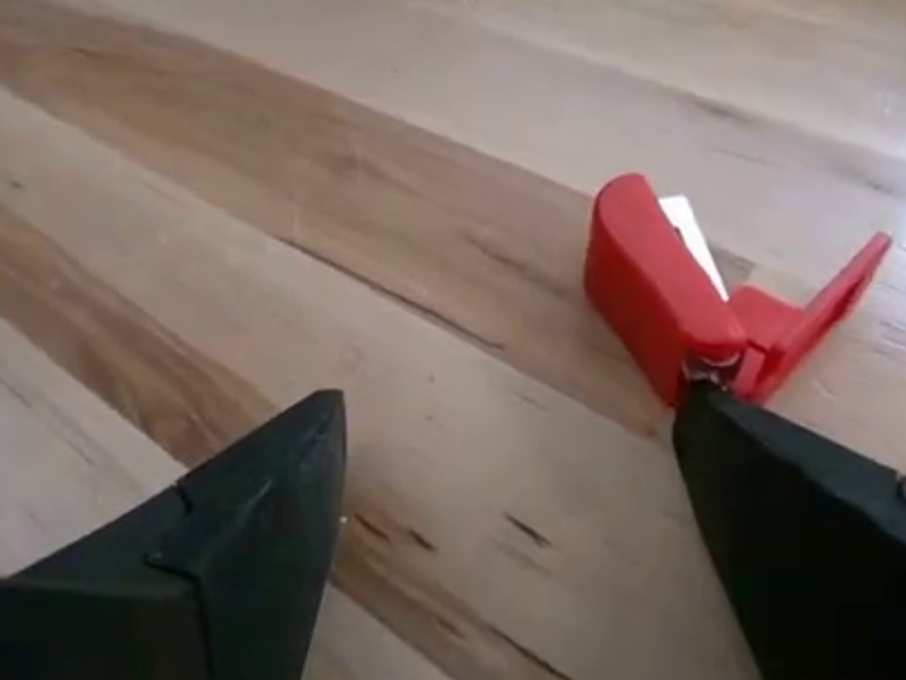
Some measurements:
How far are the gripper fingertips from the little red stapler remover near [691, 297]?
approx. 3.0 cm
